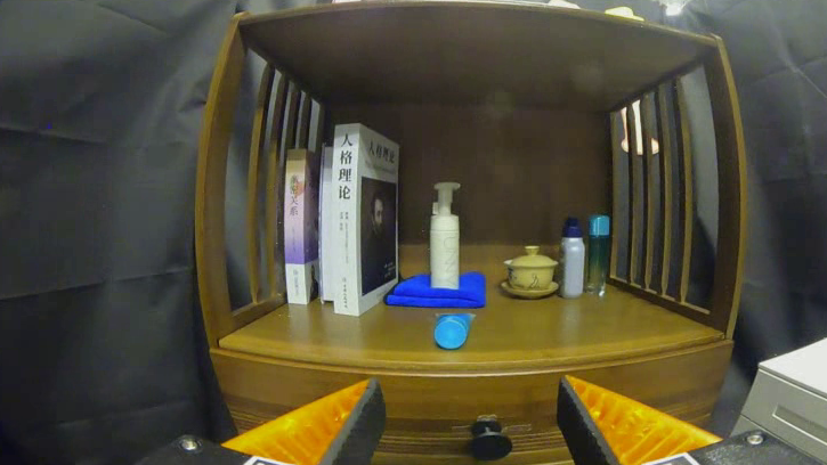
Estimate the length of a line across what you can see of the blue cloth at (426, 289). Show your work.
Actual span: about 13.3 cm
Edges: (394, 289), (486, 289)
Span in pixels = 486 - 394 = 92 px
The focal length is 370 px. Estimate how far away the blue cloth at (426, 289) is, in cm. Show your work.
Distance = focal length * actual span / span in pixels = 370 * 13.3 / 92 = 53.5 cm
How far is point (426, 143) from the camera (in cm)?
65.8
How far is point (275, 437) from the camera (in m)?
0.09
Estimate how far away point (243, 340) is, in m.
0.31
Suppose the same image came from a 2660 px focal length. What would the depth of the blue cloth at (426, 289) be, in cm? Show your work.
Distance = focal length * actual span / span in pixels = 2660 * 13.3 / 92 = 384.5 cm
